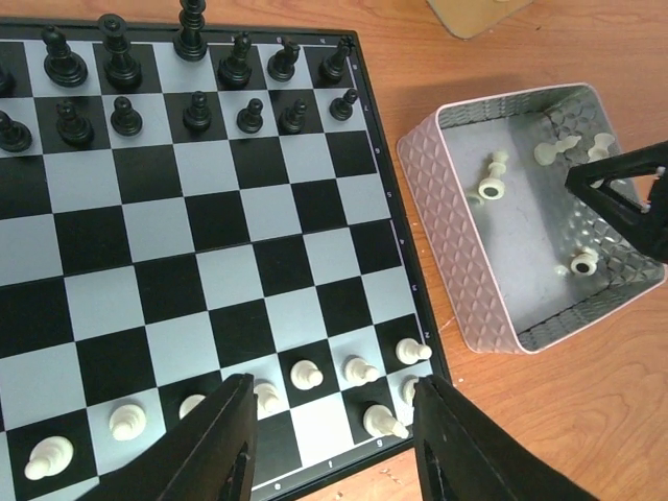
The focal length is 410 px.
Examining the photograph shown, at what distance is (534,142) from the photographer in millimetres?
359

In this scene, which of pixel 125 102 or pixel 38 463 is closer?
pixel 38 463

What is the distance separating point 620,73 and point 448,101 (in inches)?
9.62

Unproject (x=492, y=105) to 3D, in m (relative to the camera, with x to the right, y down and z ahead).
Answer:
(0.121, -0.109, 0.305)

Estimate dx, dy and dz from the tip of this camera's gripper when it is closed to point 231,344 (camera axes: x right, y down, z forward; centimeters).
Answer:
(-5.5, 1.6, 12.5)

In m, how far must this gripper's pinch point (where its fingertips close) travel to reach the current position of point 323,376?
0.145

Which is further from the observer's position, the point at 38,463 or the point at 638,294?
the point at 638,294

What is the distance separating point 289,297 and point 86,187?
0.122m

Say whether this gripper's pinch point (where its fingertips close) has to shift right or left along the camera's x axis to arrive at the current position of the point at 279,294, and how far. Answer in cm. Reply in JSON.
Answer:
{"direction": "left", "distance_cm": 3.1}

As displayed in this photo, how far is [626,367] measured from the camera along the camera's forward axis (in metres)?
0.352

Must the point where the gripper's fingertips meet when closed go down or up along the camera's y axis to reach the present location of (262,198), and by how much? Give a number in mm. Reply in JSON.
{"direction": "up", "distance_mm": 66}

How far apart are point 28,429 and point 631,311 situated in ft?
1.482

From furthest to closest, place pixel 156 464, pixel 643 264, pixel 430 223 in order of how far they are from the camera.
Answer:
pixel 643 264 → pixel 430 223 → pixel 156 464

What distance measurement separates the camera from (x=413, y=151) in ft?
0.940

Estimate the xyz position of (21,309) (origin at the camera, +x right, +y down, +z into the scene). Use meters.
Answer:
(-0.145, 0.027, 0.189)

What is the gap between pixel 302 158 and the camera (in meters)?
0.258

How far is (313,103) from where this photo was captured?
26.8 centimetres

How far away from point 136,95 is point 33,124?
53 millimetres

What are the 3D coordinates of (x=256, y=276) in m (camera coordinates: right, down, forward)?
(-0.042, 0.014, 0.232)

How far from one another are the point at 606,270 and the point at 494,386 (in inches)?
6.18

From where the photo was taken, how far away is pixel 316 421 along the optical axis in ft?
0.751

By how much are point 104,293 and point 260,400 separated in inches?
3.79

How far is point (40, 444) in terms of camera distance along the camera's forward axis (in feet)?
0.588

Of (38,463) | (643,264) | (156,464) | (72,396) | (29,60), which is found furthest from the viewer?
(643,264)

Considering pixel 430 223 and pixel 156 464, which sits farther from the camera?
pixel 430 223

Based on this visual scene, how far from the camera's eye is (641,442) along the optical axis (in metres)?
0.341

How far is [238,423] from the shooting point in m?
0.084
